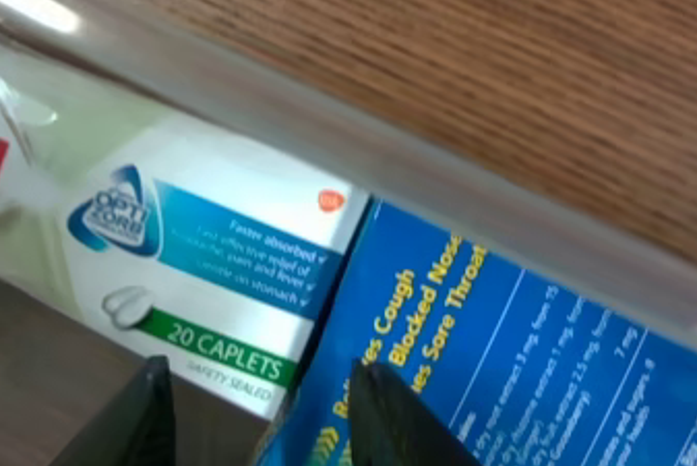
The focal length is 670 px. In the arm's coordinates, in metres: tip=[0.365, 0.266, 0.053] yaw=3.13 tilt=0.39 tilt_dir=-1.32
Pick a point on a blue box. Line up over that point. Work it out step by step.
Blue box: pixel (466, 334)
Spot straight below the gripper: (296, 324)
Offset right in the picture ≈ 0.032 m
Offset up in the picture ≈ -0.003 m
Picture right, in the arm's axes = (cos(yaw), sin(yaw)) = (cos(3.13), sin(3.13)) = (-1.000, 0.012)
Picture up, in the arm's axes = (-sin(yaw), cos(yaw)) = (-0.012, -1.000)
Move = offset right * picture right + offset up * picture up = 0.032 * (-1.000, 0.012) + (-0.003) * (-0.012, -1.000) = (-0.032, 0.003) m
Goal = tip + move = (0.365, 0.266) + (-0.032, 0.003) = (0.333, 0.269) m
Length of the move = sqrt((-0.032)^2 + 0.003^2) = 0.032 m
Lined up before moving (within 0.02 m)? 0.032 >= 0.02, so no
